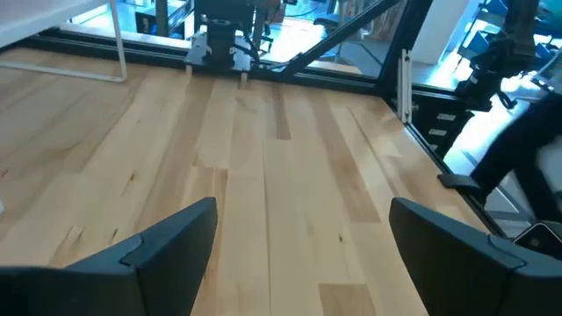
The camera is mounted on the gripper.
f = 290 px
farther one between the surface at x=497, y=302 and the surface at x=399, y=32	the surface at x=399, y=32
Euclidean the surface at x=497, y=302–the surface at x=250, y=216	10 in
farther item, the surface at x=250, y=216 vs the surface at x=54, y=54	the surface at x=54, y=54
